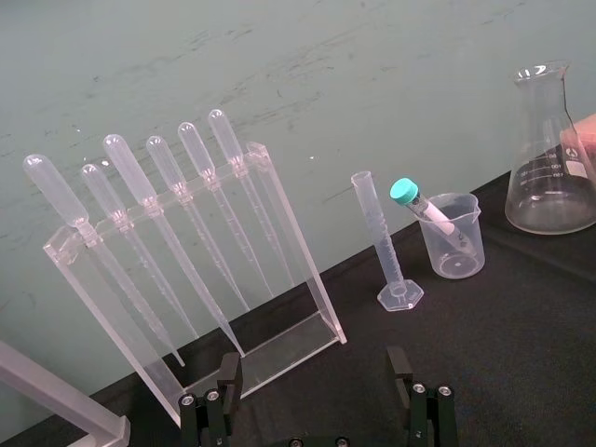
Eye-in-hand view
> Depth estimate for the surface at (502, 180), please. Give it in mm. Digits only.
442
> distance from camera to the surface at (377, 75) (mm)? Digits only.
621
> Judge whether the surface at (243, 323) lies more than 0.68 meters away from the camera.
no
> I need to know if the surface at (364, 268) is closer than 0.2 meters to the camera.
no
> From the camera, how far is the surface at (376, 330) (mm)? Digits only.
311
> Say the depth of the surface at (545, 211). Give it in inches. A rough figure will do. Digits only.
13
